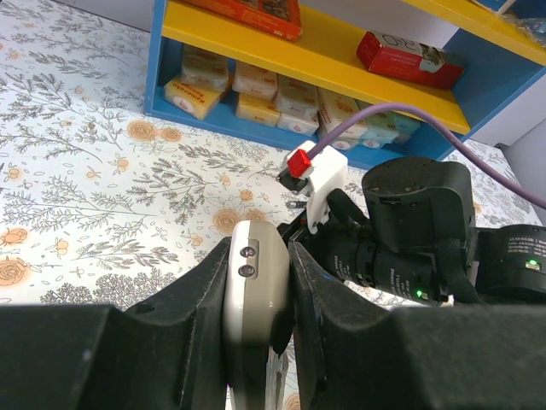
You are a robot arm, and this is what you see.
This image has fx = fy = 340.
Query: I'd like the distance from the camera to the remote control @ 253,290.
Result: Approximately 9.7 centimetres
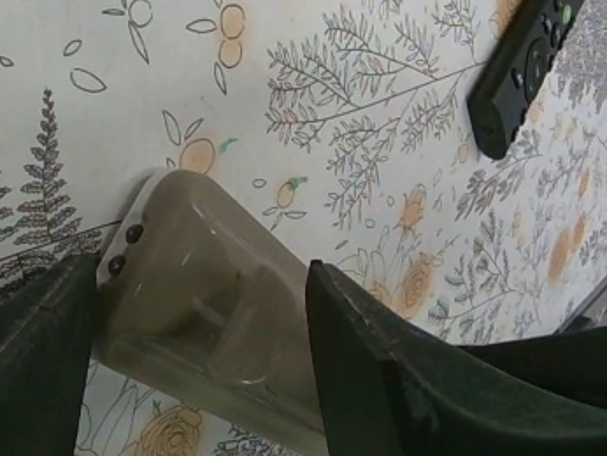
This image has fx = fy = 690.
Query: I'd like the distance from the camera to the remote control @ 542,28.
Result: Approximately 32.4 centimetres
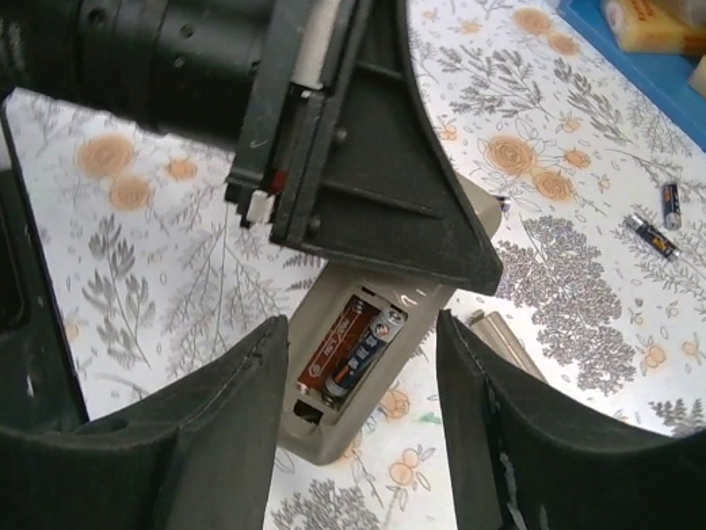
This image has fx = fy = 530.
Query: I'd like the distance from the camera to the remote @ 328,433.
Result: Approximately 21.2 centimetres
